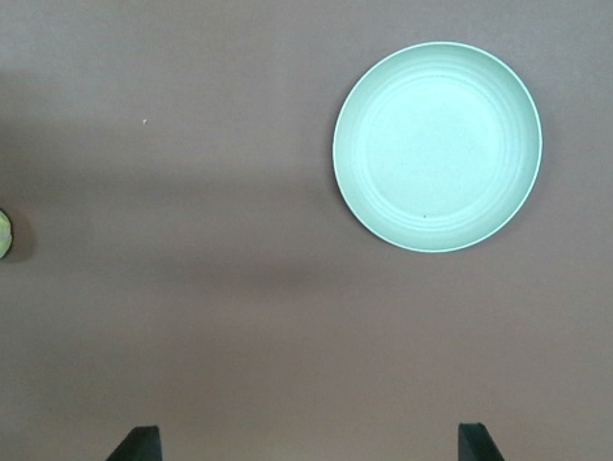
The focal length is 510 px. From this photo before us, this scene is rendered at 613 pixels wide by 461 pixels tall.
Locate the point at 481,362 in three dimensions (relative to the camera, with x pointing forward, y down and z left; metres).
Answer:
(0.615, 0.166, -0.221)

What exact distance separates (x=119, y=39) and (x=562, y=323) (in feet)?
2.017

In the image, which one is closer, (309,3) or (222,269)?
(309,3)

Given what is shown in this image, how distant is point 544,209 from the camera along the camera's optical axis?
22.14 inches

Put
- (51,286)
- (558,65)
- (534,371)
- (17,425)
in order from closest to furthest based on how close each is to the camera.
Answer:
(558,65), (534,371), (51,286), (17,425)

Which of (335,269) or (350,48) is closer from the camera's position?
(350,48)

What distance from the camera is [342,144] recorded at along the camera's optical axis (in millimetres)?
565

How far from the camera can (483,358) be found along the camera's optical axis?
24.15 inches

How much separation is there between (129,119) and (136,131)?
0.015 meters

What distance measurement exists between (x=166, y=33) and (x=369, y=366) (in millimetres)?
461

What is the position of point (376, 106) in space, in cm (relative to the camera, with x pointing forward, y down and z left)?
(55.8, -13.6, -7.8)

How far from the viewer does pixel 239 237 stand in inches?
24.44

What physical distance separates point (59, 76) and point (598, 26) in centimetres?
59.7

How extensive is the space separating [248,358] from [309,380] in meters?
0.085

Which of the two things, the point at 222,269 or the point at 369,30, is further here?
the point at 222,269

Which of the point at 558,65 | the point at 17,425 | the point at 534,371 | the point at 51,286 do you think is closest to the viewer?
the point at 558,65

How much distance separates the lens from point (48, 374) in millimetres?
704

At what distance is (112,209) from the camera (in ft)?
2.084

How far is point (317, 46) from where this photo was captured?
0.558m

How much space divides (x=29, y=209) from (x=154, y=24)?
27.8 centimetres

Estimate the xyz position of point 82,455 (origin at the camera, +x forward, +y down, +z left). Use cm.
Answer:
(72.9, 32.1, 31.9)

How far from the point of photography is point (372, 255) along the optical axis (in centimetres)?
60.3

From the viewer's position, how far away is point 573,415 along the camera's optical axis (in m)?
0.615
